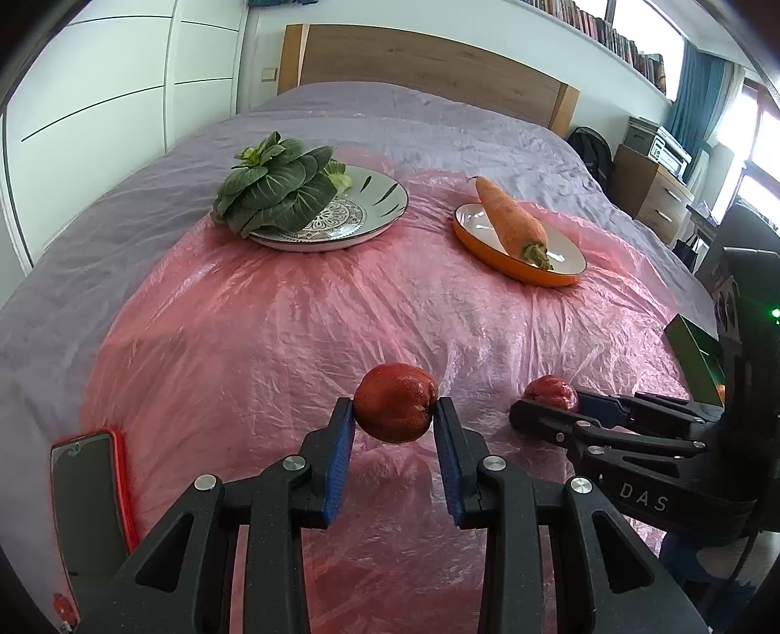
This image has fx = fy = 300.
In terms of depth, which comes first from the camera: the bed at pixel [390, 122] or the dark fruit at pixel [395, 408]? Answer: the dark fruit
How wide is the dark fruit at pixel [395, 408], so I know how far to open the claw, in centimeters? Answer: 3.0 cm
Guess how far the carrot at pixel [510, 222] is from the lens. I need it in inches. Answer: 11.2 in
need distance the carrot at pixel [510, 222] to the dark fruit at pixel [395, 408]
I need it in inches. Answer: 10.2 in
